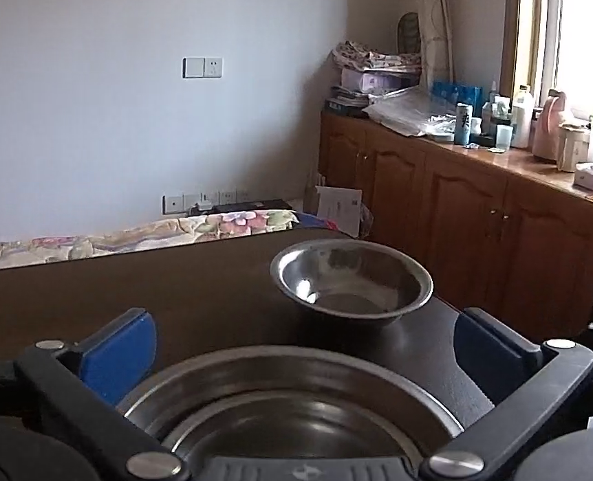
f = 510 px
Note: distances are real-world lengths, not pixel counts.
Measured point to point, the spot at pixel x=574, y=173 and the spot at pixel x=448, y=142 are 0.47 meters apart.
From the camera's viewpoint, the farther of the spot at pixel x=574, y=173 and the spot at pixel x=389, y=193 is the spot at pixel x=389, y=193.
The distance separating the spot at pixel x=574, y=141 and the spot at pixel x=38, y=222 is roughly 2.01 meters.
